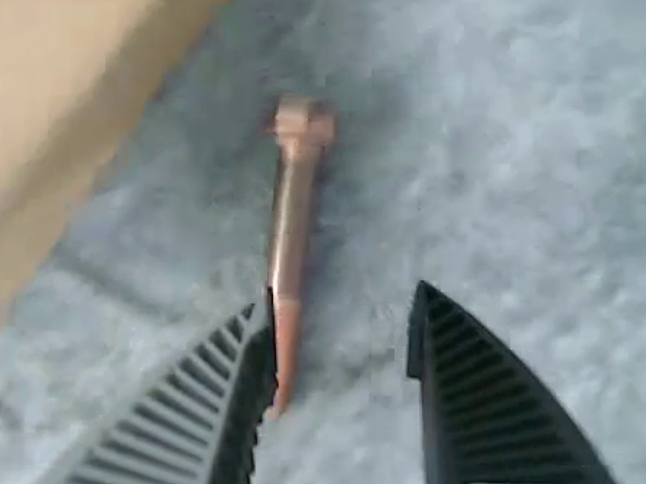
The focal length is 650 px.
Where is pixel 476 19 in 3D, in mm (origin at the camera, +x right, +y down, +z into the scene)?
(38, -56, 162)

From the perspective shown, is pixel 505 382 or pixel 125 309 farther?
pixel 125 309

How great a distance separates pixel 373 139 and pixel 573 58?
53 millimetres

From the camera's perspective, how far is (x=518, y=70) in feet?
0.527

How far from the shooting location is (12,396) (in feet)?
0.531

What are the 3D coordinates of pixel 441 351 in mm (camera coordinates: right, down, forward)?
(20, 19, 109)

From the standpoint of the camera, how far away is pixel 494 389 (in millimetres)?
99

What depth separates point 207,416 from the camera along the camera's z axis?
0.098 metres

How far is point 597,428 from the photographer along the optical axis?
158mm

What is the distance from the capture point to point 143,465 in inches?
3.46

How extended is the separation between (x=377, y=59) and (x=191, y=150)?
5.2cm

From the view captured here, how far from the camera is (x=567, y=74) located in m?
0.159

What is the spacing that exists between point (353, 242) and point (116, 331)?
62 mm

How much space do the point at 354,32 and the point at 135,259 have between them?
0.079 meters

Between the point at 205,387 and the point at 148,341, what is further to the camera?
the point at 148,341

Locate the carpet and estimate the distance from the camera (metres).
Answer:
(609, 90), 0.157 metres

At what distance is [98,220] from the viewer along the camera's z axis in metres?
0.163
